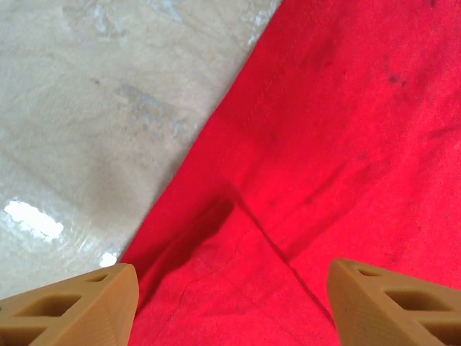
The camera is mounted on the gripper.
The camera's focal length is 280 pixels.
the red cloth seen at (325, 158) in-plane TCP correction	46 millimeters to the right, then 18 millimeters up
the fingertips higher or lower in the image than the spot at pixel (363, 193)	lower
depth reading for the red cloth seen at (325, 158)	134 millimeters
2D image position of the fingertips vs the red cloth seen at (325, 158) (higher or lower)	lower
